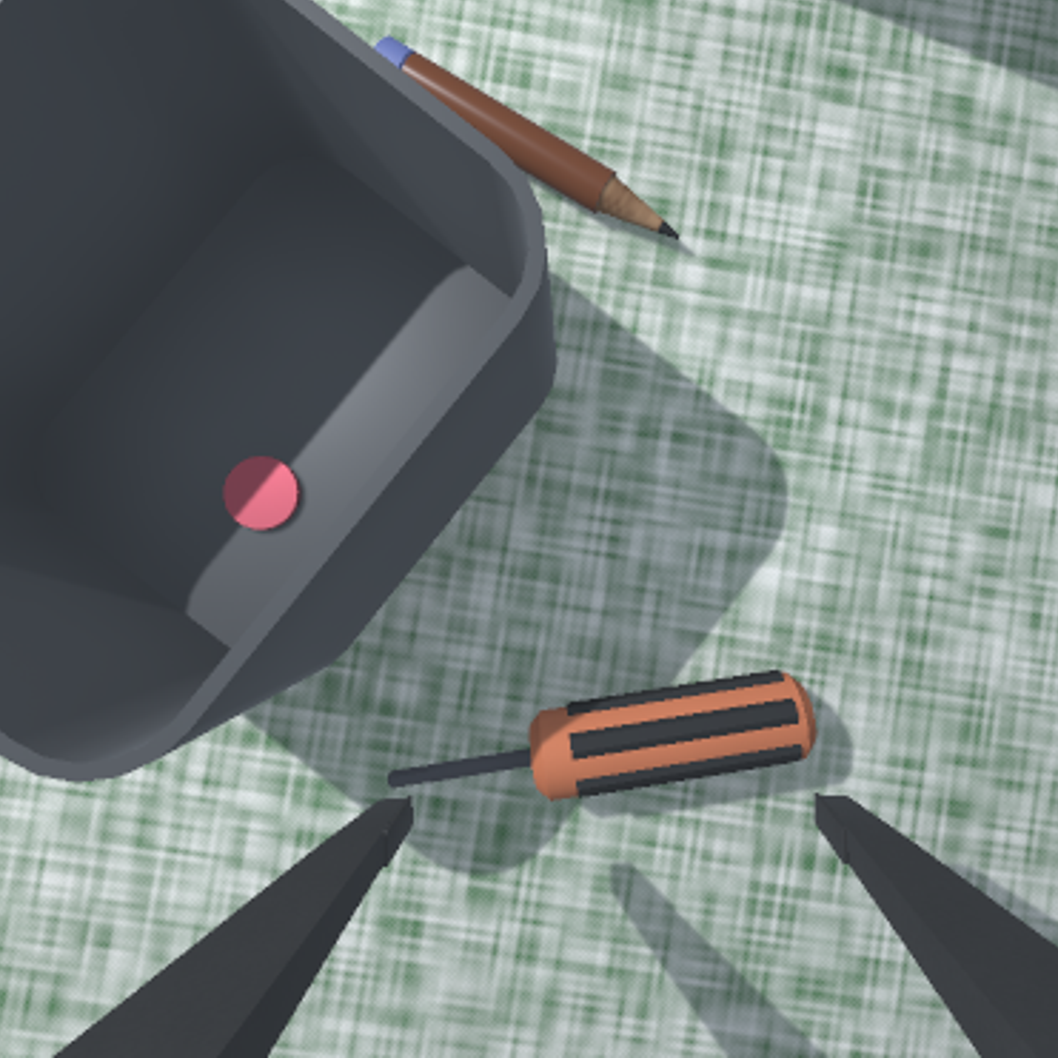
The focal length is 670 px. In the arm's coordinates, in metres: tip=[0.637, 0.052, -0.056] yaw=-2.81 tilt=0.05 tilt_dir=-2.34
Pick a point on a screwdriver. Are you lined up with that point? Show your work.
Screwdriver: pixel (651, 737)
Spot straight below the gripper: (604, 746)
Offset right in the image ≈ 0.011 m
Offset up in the image ≈ 0.002 m
Image right, in the arm's axes = (cos(yaw), sin(yaw)) = (cos(-2.81), sin(-2.81)) = (-0.946, -0.326)
Image up, in the arm's axes = (-sin(yaw), cos(yaw)) = (0.326, -0.946)
Move = offset right × image right + offset up × image up = 0.011 × (-0.946, -0.326) + 0.002 × (0.326, -0.946) = (-0.010, -0.005) m
Goal = tip + move = (0.637, 0.052) + (-0.010, -0.005) = (0.627, 0.047) m
Distance to move = √((-0.010)² + (-0.005)²) = 0.011 m
Lined up (within 0.02 m)? 0.011 < 0.02, so yes
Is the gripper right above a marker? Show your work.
Marker: pixel (529, 144)
Spot straight below the gripper: (604, 746)
Offset right in the image ≈ -0.017 m
Offset up in the image ≈ 0.153 m
Image right, in the arm's axes = (cos(yaw), sin(yaw)) = (cos(-2.81), sin(-2.81)) = (-0.946, -0.326)
Image up, in the arm's axes = (-sin(yaw), cos(yaw)) = (0.326, -0.946)
Move = offset right × image right + offset up × image up = -0.017 × (-0.946, -0.326) + 0.153 × (0.326, -0.946) = (0.066, -0.139) m
Goal = tip + move = (0.637, 0.052) + (0.066, -0.139) = (0.703, -0.087) m
Distance to move = √(0.066² + (-0.139)²) = 0.154 m
Lined up (within 0.02 m)? 0.154 ≥ 0.02, so no
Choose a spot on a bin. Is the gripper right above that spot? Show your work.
Bin: pixel (166, 337)
Spot straight below the gripper: (604, 746)
Offset right in the image ≈ -0.114 m
Offset up in the image ≈ 0.105 m
Image right, in the arm's axes = (cos(yaw), sin(yaw)) = (cos(-2.81), sin(-2.81)) = (-0.946, -0.326)
Image up, in the arm's axes = (-sin(yaw), cos(yaw)) = (0.326, -0.946)
Move = offset right × image right + offset up × image up = -0.114 × (-0.946, -0.326) + 0.105 × (0.326, -0.946) = (0.142, -0.062) m
Goal = tip + move = (0.637, 0.052) + (0.142, -0.062) = (0.779, -0.010) m
Distance to move = √(0.142² + (-0.062)²) = 0.155 m
Lined up (within 0.02 m)? 0.155 ≥ 0.02, so no
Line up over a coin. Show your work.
Coin: pixel (260, 491)
Spot straight below the gripper: (604, 746)
Offset right in the image ≈ -0.088 m
Offset up in the image ≈ 0.063 m
Image right, in the arm's axes = (cos(yaw), sin(yaw)) = (cos(-2.81), sin(-2.81)) = (-0.946, -0.326)
Image up, in the arm's axes = (-sin(yaw), cos(yaw)) = (0.326, -0.946)
Move = offset right × image right + offset up × image up = -0.088 × (-0.946, -0.326) + 0.063 × (0.326, -0.946) = (0.104, -0.031) m
Goal = tip + move = (0.637, 0.052) + (0.104, -0.031) = (0.741, 0.021) m
Distance to move = √(0.104² + (-0.031)²) = 0.109 m
Lined up before moving (within 0.02 m)? 0.109 ≥ 0.02, so no
